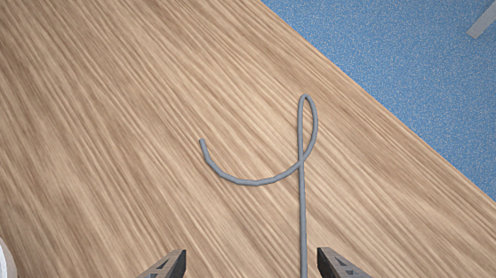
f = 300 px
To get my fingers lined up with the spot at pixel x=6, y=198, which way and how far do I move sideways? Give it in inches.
Around 9in to the left.
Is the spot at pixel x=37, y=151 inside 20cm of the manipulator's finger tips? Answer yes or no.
No
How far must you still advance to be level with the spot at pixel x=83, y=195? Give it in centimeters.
I'd say 15cm.
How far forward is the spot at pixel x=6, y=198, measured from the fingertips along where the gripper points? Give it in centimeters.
About 14cm, forward only.
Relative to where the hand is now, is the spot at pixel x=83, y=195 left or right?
Looks like left.
